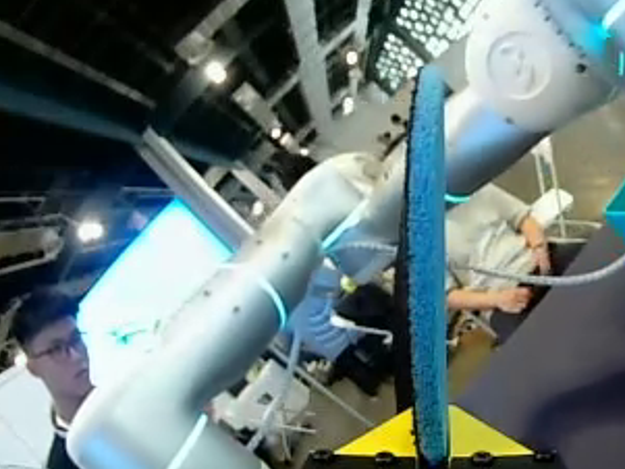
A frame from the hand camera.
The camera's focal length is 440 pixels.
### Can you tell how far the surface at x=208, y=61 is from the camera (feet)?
Roughly 22.7 feet

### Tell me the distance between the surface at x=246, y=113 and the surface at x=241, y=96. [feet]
Roughly 1.1 feet

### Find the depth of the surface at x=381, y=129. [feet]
Roughly 24.4 feet

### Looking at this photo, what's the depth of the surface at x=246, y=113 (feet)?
Roughly 27.1 feet

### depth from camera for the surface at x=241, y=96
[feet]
Roughly 26.5 feet

